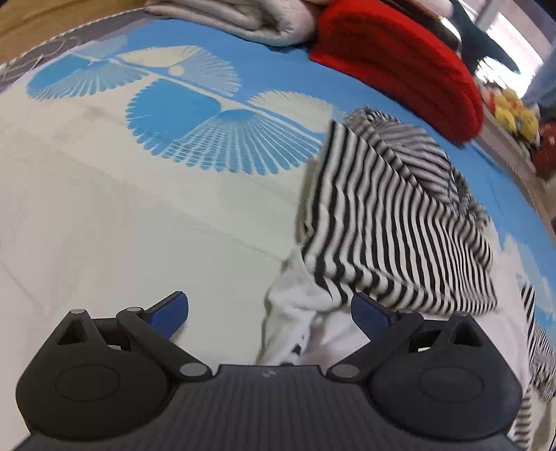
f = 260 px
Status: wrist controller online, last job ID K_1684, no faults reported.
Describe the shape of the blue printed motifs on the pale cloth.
They are shaped like open, scalloped fans.

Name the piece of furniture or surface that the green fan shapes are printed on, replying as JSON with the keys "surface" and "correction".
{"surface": "bed sheet or similar cloth", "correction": "the fan shapes are blue, not green"}

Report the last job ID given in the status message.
K_1684

What's the distance from my viewpoint to the red knit seen at x=400, y=63? Reply in plain English.
Estimated at 51.7cm.

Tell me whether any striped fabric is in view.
Yes, there is.

